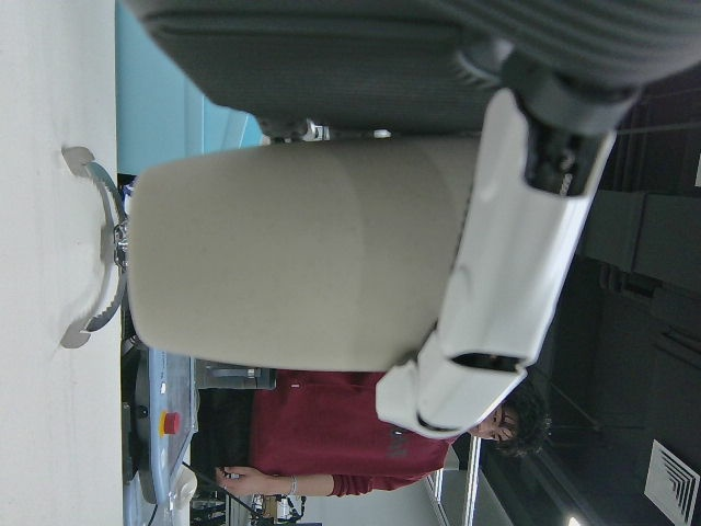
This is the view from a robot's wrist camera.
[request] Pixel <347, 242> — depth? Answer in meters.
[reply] 0.108
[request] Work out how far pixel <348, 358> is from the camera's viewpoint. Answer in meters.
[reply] 0.116
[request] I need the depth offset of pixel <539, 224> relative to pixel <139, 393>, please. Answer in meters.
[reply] -0.576
